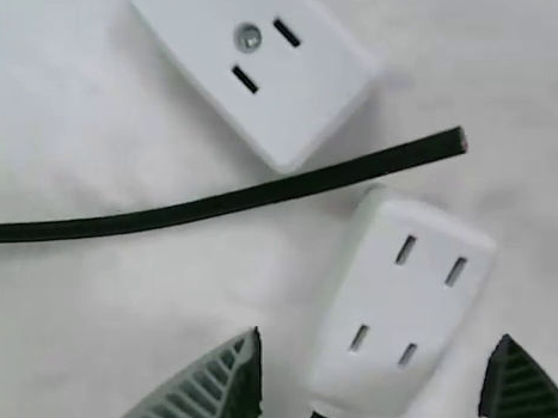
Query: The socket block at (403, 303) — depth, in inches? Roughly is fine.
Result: Maybe 5 in.
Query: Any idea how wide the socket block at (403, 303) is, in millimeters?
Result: 32 mm or so.
